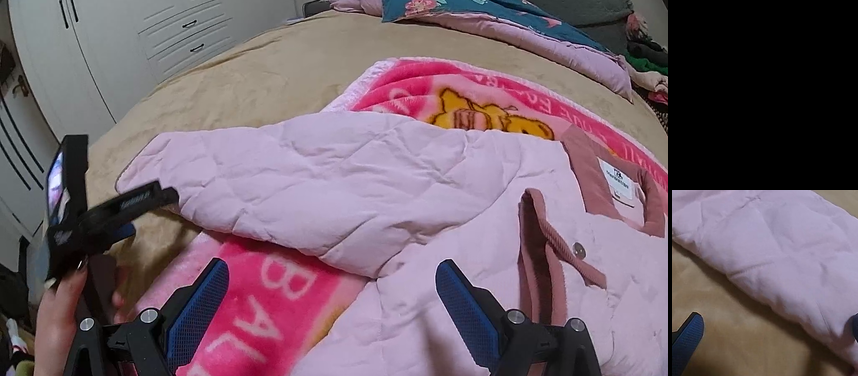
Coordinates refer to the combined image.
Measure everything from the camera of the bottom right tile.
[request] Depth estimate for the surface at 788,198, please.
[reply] Roughly 176 mm
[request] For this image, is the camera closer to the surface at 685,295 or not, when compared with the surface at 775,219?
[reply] Yes
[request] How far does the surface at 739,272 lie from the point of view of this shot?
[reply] Roughly 132 mm
